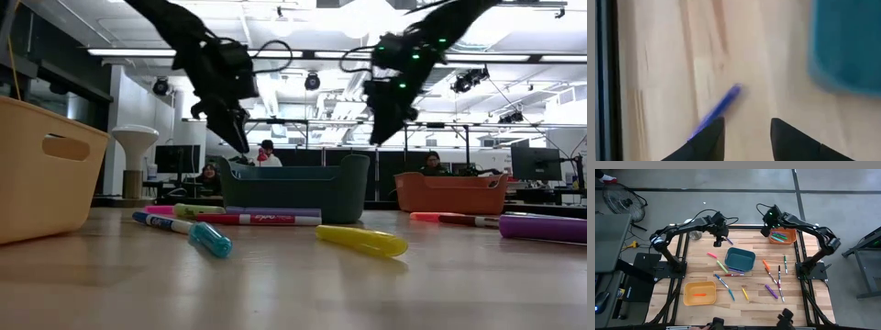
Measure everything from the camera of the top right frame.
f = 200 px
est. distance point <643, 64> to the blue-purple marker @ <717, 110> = 11.3 centimetres
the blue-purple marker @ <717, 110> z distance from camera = 21.6 centimetres
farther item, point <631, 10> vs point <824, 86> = Point <631, 10>
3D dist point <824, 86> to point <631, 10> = 26.0 centimetres
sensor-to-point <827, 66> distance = 21.5 centimetres
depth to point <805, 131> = 20.7 centimetres
